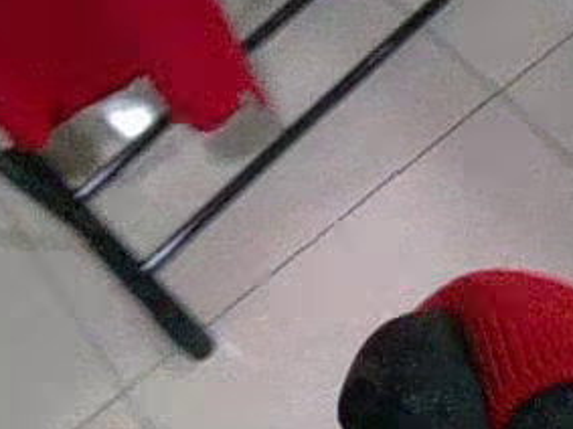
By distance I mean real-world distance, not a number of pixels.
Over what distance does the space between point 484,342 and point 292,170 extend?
927 mm

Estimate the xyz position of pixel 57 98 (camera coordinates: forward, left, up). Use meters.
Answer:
(0.799, 0.205, 0.104)

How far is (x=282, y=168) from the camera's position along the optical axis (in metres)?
1.004

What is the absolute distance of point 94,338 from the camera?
0.982 meters

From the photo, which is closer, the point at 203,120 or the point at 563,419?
the point at 563,419

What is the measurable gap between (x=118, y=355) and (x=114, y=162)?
244 mm

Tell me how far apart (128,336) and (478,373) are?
3.040 feet

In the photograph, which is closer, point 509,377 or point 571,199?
point 509,377

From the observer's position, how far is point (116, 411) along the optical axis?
3.068 ft

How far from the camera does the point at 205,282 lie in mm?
977

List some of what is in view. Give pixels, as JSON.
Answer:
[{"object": "red cloth", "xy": [553, 347]}]

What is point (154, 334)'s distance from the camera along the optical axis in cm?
95.9

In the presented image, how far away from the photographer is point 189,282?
0.984m

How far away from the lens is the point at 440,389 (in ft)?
0.223

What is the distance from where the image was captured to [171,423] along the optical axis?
91.2 centimetres

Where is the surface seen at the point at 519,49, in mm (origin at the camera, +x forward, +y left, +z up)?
(970, -277, 196)

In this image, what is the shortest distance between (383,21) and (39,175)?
456 mm
